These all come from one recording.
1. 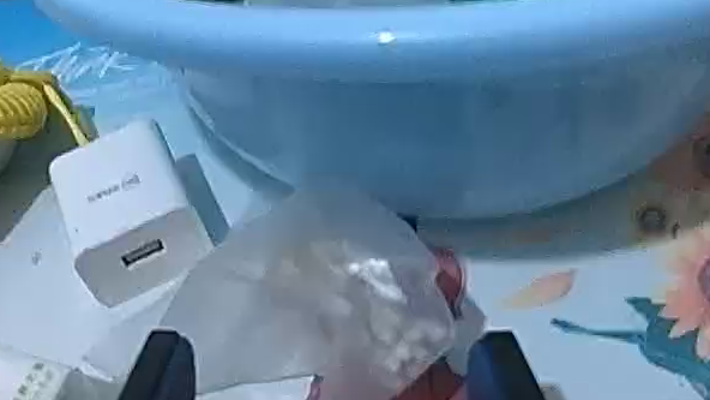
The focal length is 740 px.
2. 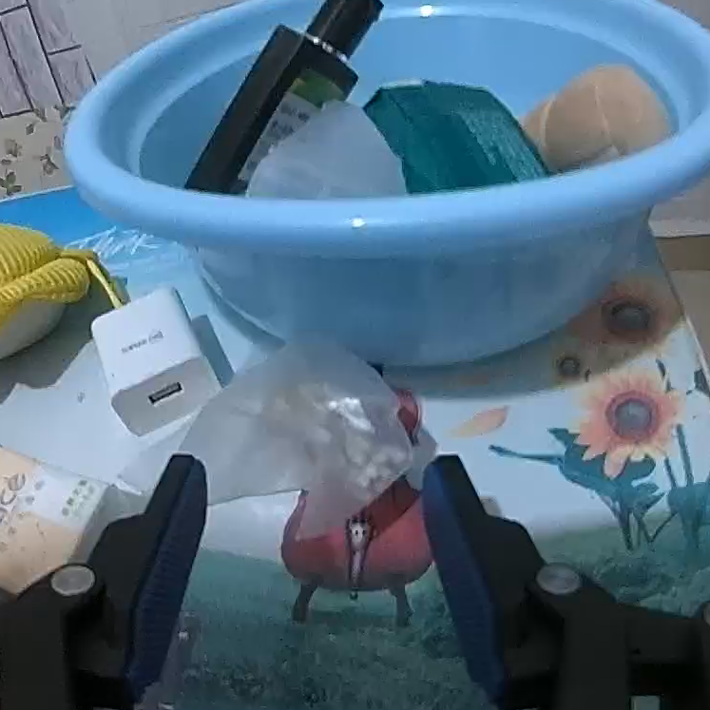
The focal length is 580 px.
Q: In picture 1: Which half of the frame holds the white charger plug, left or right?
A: left
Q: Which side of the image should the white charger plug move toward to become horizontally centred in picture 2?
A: right
